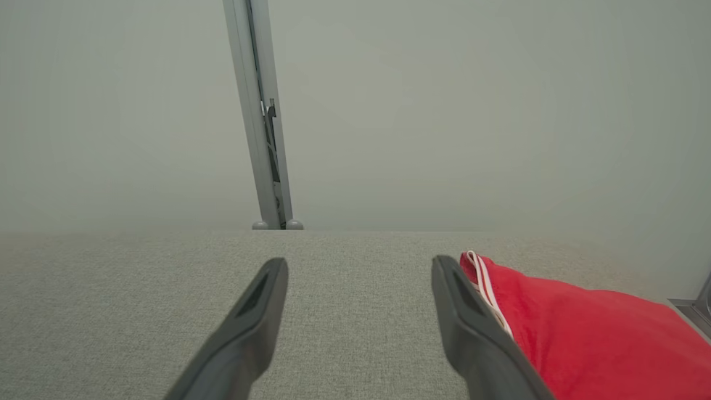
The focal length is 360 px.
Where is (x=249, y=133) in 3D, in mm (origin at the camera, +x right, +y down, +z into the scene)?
(-216, -134, 745)

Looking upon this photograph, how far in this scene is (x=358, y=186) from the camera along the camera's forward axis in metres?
0.777

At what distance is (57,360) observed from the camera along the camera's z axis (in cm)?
28.0

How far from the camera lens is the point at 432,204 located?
77.3 cm

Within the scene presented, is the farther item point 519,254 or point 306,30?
point 306,30

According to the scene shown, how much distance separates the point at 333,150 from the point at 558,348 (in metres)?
0.571

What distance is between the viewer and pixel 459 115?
695mm

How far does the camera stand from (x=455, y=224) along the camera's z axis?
787 millimetres

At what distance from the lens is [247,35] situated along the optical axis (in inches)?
26.55

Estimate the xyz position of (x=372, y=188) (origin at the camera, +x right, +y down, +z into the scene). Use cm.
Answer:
(3.6, -2.4, 77.4)

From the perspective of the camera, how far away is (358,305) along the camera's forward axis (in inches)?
13.42

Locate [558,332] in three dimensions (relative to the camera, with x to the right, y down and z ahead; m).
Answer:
(0.158, 0.102, 0.269)

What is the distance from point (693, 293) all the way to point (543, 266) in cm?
68.6

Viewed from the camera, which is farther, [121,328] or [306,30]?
[306,30]

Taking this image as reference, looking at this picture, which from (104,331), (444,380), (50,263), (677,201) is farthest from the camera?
(677,201)

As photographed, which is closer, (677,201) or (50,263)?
(50,263)

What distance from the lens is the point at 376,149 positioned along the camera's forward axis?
2.422 feet

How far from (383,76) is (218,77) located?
12.26 inches

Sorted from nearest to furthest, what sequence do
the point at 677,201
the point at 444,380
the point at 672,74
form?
the point at 444,380
the point at 672,74
the point at 677,201

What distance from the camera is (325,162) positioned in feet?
2.503

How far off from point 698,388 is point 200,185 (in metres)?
0.829

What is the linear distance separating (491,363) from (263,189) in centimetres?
76.6

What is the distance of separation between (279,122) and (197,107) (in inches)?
6.37
